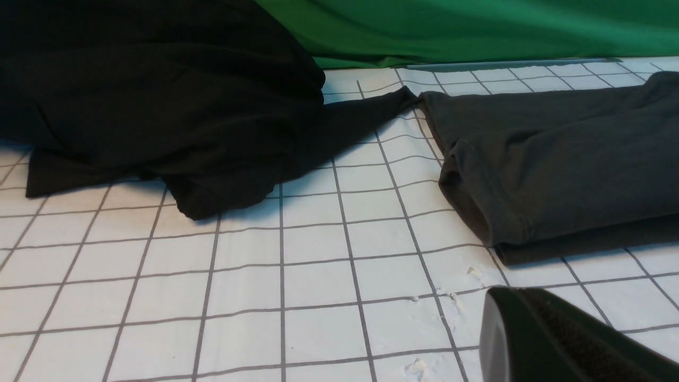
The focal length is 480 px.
Which of pixel (358, 344) and pixel (118, 67) is at the greater distance from the camera?
Probably pixel (118, 67).

how far is pixel (23, 284) from pixel (22, 268) in real life
Report lengths in mm.
About 17 millimetres.

What's the distance from my viewpoint to pixel (22, 268)? Report lengths in mm.
Depth: 324 millimetres.

Which of these is closer to the viewer: pixel (23, 284) or pixel (353, 193)?
Pixel (23, 284), I think.

What is the distance between the camera and pixel (491, 207)? Report lengths in mm.
The camera is 324 millimetres from pixel (491, 207).

